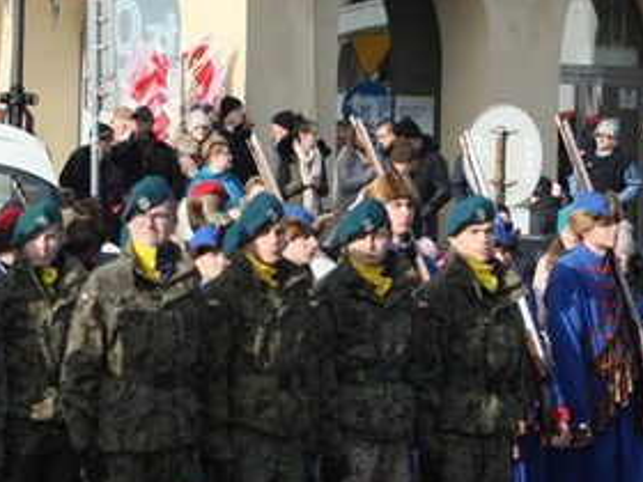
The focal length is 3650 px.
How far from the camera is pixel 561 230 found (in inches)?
658

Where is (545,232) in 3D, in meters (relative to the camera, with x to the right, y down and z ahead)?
(1.63, -0.06, 26.70)

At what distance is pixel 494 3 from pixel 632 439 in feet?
56.3

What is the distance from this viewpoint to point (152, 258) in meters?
13.7

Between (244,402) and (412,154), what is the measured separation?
29.6ft

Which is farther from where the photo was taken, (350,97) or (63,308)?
(350,97)

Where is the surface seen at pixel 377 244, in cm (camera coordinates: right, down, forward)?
(22, 1, 1432)

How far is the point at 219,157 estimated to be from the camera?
21.7m

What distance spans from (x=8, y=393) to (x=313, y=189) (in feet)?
29.0

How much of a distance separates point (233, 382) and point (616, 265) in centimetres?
284

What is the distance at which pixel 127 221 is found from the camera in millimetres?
14029

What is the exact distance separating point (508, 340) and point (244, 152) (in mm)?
10401

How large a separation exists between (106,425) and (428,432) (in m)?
1.60

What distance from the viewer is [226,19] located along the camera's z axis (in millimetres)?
30402

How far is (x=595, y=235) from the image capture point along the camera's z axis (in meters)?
16.1

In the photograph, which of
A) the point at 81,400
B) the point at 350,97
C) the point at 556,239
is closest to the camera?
the point at 81,400

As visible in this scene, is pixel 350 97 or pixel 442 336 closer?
pixel 442 336

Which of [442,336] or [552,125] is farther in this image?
[552,125]

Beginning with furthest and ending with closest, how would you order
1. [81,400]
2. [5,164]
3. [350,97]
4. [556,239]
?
1. [350,97]
2. [5,164]
3. [556,239]
4. [81,400]

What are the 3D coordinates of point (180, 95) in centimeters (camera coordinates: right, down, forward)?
(-118, -121, 3044)

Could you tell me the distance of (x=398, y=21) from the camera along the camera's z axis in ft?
110

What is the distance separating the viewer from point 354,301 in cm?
1435

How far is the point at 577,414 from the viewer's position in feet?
52.0
